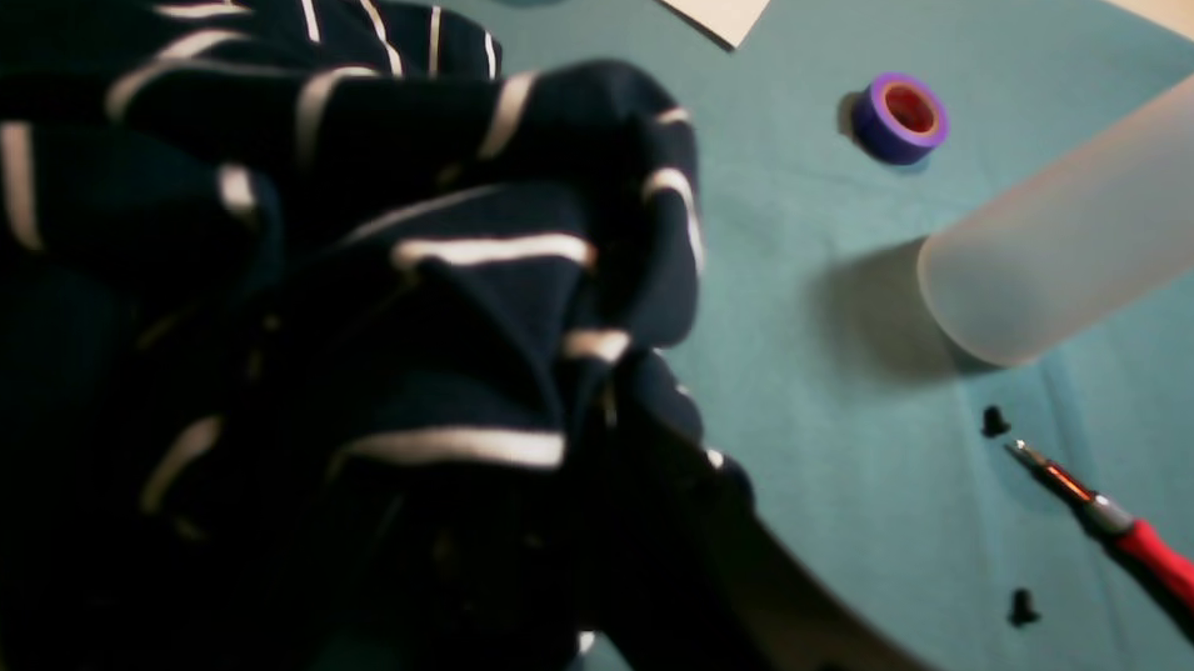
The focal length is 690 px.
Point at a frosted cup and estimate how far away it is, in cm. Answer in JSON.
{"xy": [1108, 221], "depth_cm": 27.7}
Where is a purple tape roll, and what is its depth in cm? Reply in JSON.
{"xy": [899, 111], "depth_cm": 38.3}
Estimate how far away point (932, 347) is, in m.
0.34
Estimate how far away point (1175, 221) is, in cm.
26.2
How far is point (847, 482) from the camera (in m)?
0.29
